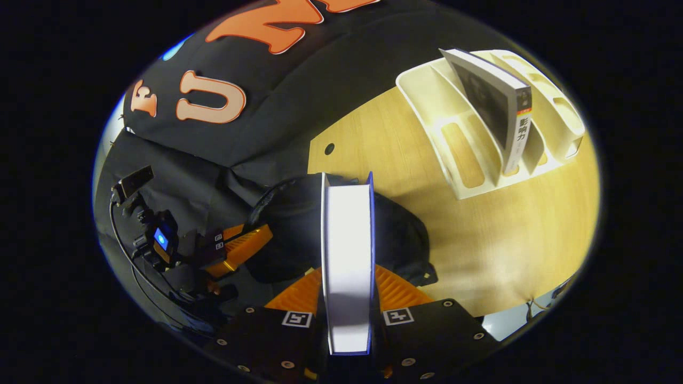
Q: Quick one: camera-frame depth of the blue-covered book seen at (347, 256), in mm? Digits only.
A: 117
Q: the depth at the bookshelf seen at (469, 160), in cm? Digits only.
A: 29.1
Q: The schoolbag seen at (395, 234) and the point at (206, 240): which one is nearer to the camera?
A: point at (206, 240)
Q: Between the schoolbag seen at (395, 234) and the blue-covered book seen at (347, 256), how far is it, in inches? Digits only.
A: 8.7
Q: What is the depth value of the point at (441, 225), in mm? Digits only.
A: 312
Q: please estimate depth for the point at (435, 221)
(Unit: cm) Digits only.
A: 32.4
